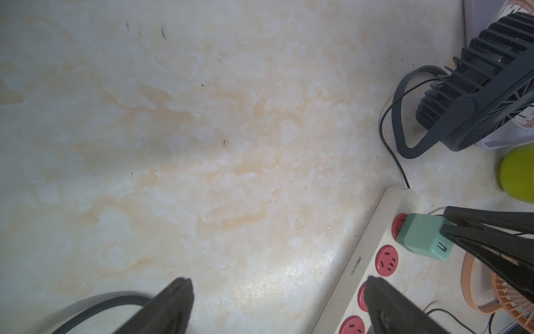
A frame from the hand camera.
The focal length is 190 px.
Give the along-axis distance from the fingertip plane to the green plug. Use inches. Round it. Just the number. 4
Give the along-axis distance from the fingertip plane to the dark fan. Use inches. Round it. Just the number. 5
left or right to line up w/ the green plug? right
